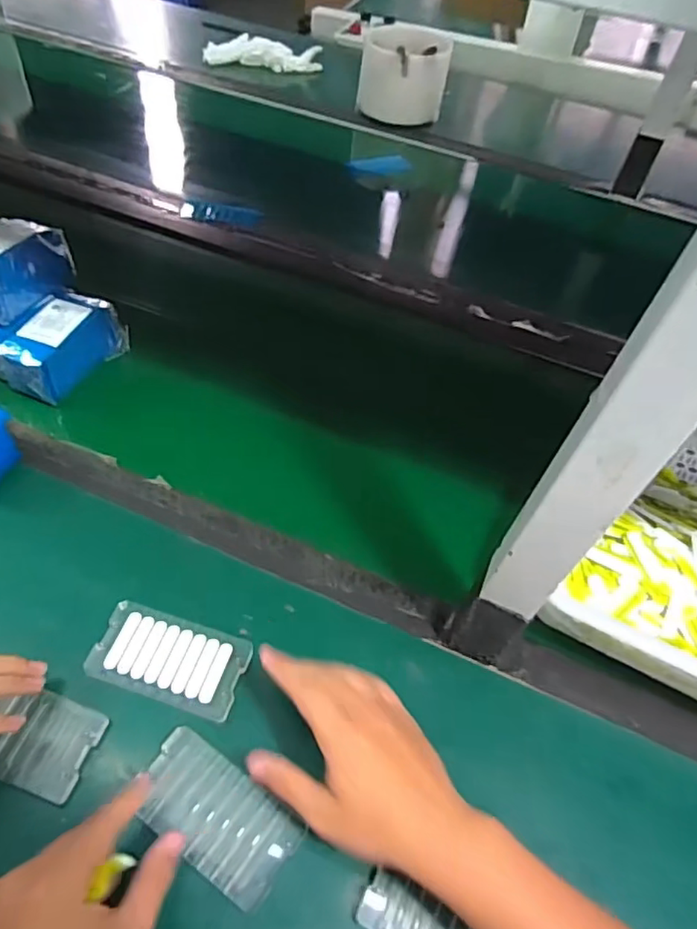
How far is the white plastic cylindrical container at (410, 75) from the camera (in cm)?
109.0
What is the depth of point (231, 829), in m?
0.42
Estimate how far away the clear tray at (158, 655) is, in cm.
48.7
